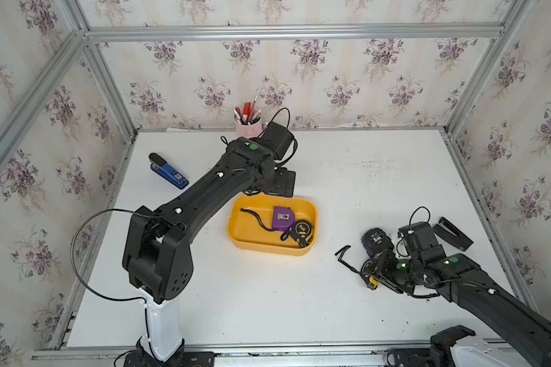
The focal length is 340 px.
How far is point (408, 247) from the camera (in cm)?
70.3
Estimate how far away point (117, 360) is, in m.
0.737
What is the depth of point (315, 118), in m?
1.244
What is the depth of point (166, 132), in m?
1.247
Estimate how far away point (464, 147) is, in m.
1.221
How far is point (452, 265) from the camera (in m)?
0.614
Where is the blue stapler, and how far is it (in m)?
(161, 167), 1.077 m
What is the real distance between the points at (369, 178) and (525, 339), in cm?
65.8
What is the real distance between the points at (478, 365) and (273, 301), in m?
0.450
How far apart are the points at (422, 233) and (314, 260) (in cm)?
33.2
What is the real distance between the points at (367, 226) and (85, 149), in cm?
86.8
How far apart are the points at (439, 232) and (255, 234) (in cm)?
52.3
